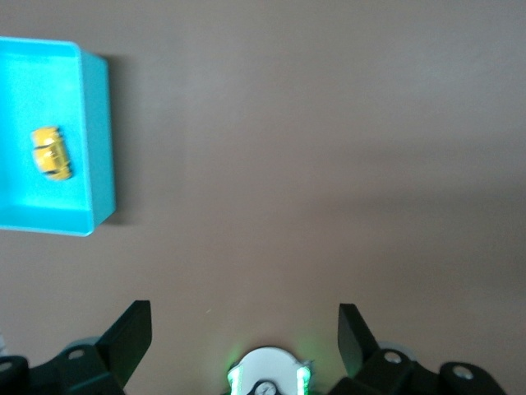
Input: To turn away from the yellow beetle car, should the wrist camera pan right or left?
Output: Right
Input: Which way should I slide the crop box to centre the yellow beetle car, left or right?
Output: Left
